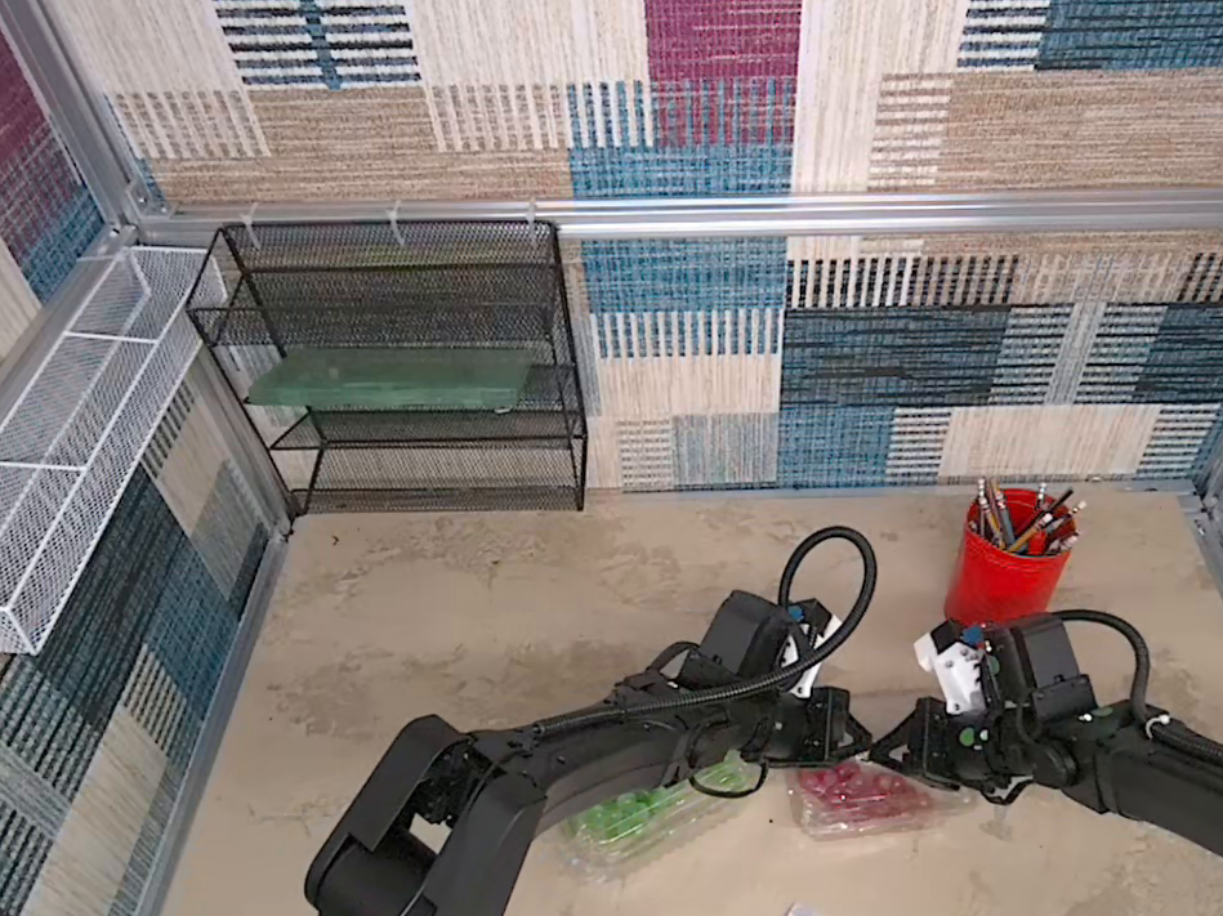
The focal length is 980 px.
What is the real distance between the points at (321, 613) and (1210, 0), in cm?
106.4
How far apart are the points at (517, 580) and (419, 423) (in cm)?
22.5
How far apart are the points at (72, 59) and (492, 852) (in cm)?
80.8
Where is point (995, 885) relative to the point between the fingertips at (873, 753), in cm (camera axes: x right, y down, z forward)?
11.3, 12.3, -0.5
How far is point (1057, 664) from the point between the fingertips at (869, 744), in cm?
21.7
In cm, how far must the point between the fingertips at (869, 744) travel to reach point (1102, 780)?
26.9
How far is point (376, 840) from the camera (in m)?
0.526
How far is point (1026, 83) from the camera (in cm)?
88.1
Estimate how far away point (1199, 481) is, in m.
1.263
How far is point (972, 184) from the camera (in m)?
0.964
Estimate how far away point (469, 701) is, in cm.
104.5
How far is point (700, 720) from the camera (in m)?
0.700
